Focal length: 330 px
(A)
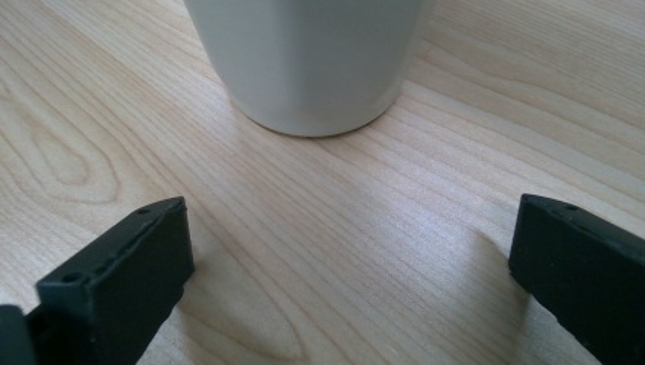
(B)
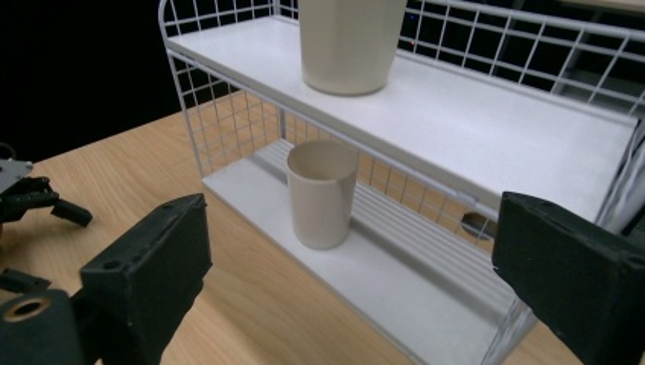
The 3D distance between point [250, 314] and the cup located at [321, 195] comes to 13.7 cm.
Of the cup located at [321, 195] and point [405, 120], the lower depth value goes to point [405, 120].
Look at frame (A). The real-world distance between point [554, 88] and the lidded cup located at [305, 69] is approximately 10.3 cm.
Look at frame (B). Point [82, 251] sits 37.7 cm from the camera.
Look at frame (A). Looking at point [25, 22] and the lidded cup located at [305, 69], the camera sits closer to the lidded cup located at [305, 69].
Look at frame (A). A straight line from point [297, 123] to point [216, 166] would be 3.1 cm long.
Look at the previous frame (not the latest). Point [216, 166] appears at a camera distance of 11.0 cm.
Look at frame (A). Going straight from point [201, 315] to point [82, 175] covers 6.3 cm.
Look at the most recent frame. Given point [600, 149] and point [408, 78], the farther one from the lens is point [408, 78].
